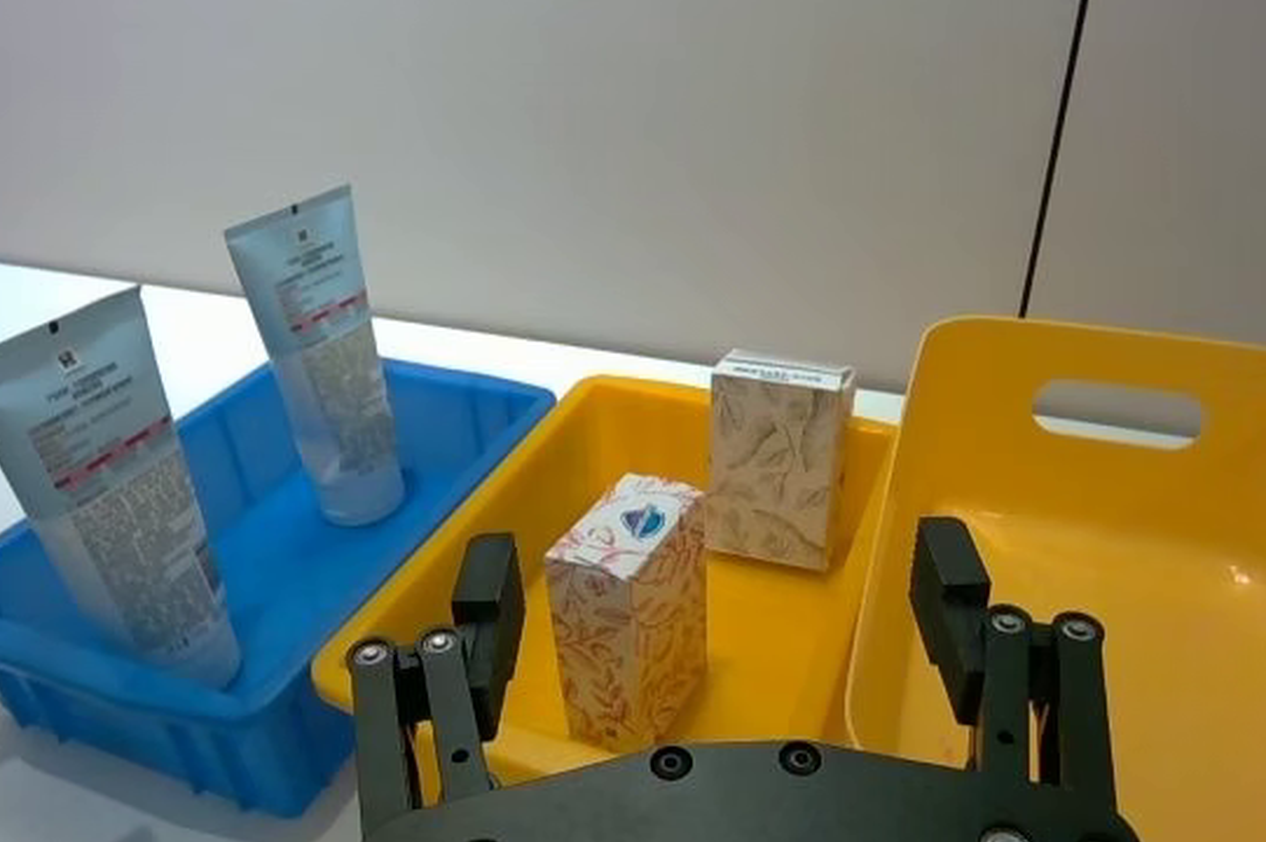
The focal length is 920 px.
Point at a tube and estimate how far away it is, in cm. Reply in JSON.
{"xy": [293, 256], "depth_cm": 43.4}
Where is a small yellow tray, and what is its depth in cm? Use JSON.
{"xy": [778, 618], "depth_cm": 44.4}
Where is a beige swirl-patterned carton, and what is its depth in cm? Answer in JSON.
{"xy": [625, 576], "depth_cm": 31.8}
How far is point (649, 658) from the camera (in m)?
0.349
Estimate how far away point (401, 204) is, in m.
0.690
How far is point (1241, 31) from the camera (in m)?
0.472
